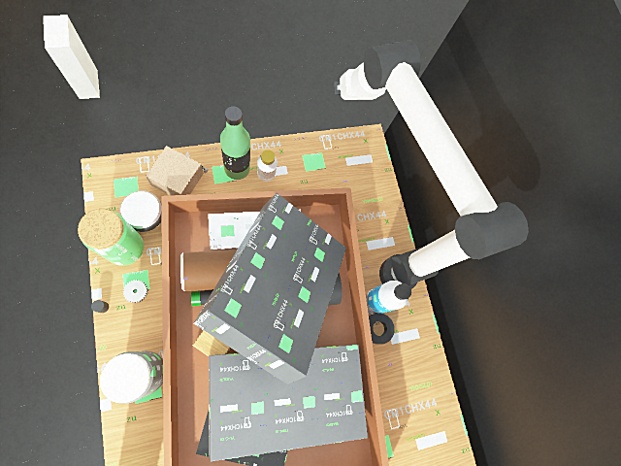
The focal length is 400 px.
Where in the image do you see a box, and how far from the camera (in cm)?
(175, 173), 86.5 cm

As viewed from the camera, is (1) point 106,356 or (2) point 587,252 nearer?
(2) point 587,252

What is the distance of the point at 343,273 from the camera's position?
35.88 inches

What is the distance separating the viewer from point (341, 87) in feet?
2.641

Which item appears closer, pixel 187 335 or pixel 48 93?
pixel 187 335

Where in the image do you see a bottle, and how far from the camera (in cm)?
[388, 297], 78.0 cm

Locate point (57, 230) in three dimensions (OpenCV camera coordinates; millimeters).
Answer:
(-1095, -11, 1749)

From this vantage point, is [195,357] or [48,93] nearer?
[195,357]

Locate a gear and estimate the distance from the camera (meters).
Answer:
(138,294), 0.829 meters

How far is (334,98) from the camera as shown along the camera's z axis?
2132 millimetres

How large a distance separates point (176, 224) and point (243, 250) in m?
0.287

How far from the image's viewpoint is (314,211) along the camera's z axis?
942 mm

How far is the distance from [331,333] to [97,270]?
508 millimetres

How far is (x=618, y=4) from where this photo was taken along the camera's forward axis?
45.3cm

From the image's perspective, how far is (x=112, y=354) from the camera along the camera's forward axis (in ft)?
2.627

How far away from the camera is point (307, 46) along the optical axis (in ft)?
7.207

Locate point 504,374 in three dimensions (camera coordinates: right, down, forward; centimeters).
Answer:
(36.7, 26.8, 76.5)

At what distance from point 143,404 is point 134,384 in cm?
14.9

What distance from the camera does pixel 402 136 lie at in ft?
3.339

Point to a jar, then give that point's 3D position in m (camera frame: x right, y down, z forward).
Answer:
(132, 376), at (-0.295, 0.237, 0.670)

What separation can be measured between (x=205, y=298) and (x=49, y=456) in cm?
127.7
